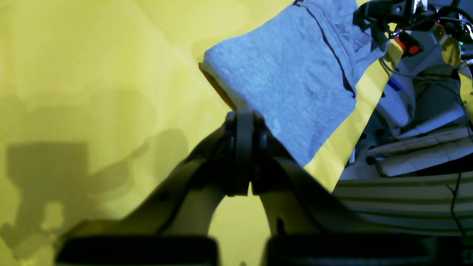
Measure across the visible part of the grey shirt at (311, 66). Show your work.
True span ≈ 20.1 cm
Edge pixels: (266, 21), (354, 109)
Span in the image = √((354 − 266)² + (109 − 21)²) = 124 px
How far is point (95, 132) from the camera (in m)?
0.158
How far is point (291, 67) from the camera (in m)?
0.288
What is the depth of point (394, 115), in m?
1.112
